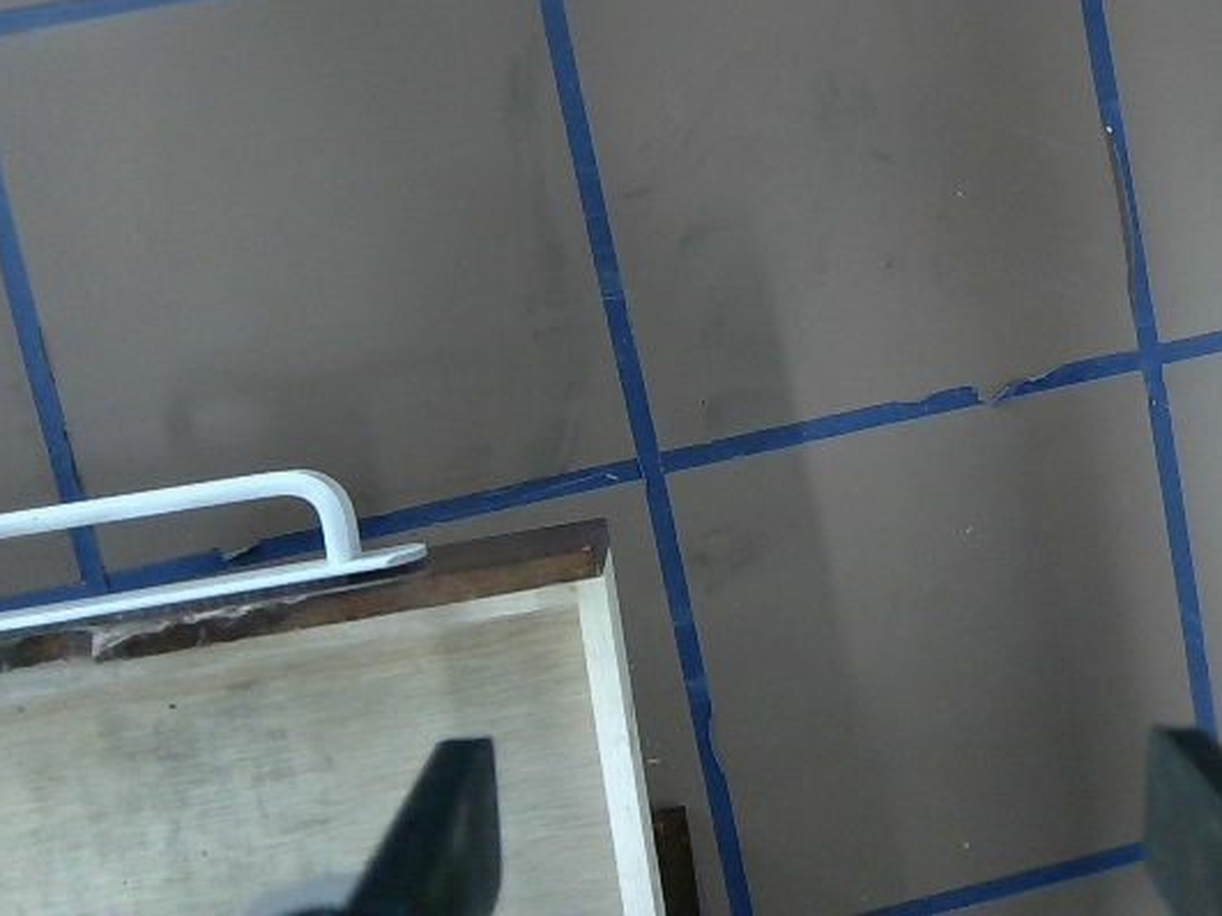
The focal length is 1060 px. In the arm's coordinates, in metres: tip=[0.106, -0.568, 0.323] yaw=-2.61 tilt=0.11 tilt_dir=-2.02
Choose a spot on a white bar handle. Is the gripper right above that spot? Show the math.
White bar handle: at (311, 489)
Where the gripper would land: (700, 470)
Offset right in the picture ≈ -0.125 m
Offset up in the picture ≈ 0.018 m
Picture right, in the arm's axes = (cos(yaw), sin(yaw)) = (cos(-2.61), sin(-2.61)) = (-0.862, -0.507)
Picture up, in the arm's axes = (-sin(yaw), cos(yaw)) = (0.507, -0.862)
Move = offset right × picture right + offset up × picture up = -0.125 × (-0.862, -0.507) + 0.018 × (0.507, -0.862) = (0.117, 0.048) m
New position = tip + move = (0.106, -0.568) + (0.117, 0.048) = (0.223, -0.520) m
Length of the move = √(0.117² + 0.048²) = 0.126 m
Lined up (within 0.02 m)? 0.126 ≥ 0.02, so no
